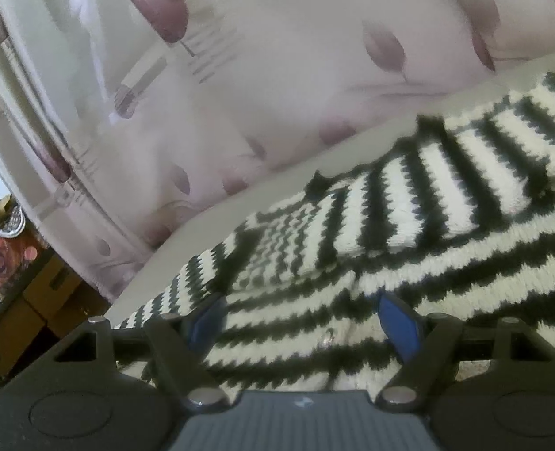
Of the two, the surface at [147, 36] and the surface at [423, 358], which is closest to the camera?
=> The surface at [423, 358] is the nearer one.
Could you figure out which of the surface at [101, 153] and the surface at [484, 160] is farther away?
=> the surface at [101, 153]
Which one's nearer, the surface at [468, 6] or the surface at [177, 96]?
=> The surface at [468, 6].
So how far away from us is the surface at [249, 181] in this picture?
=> It's 657 mm away.
